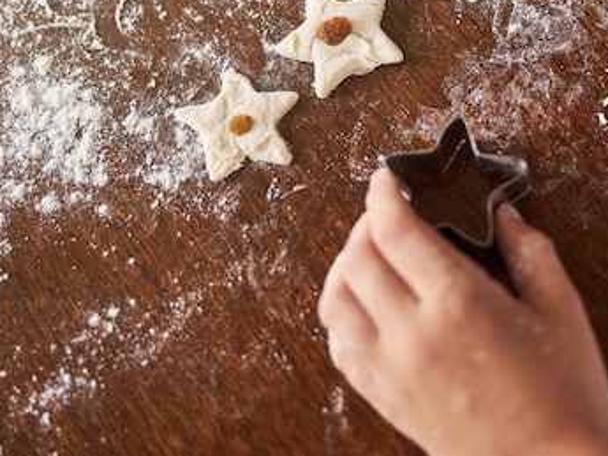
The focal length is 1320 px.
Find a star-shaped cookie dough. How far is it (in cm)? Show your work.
Position in the image: (341, 37)
Opposite edges: (286, 57), (385, 11)
Apparent size = √((385 − 286)² + (57 − 11)²) = 109 px
Physical size ≈ 4.9 cm
Distance = focal length × physical size / apparent size = 1320 × 4.9 / 109 = 59.3 cm
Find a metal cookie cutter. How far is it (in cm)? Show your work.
Position in the image: (462, 189)
Opposite edges: (429, 150), (510, 286)
Apparent size = √((510 − 429)² + (286 − 150)²) = 158 px
Physical size ≈ 6.7 cm
Distance = focal length × physical size / apparent size = 1320 × 6.7 / 158 = 56.0 cm
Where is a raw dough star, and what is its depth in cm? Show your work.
Position in the image: (240, 125)
Opposite edges: (178, 120), (296, 101)
Apparent size = √((296 − 178)² + (120 − 101)²) = 120 px
Physical size ≈ 5.2 cm
Distance = focal length × physical size / apparent size = 1320 × 5.2 / 120 = 57.2 cm
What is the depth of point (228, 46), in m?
0.600
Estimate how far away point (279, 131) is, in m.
0.578
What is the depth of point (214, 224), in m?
0.563
